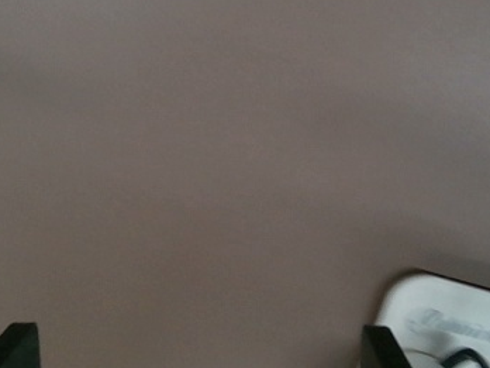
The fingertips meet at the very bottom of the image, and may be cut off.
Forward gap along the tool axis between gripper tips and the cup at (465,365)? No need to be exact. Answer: 34 cm from the fingertips.
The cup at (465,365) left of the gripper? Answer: No
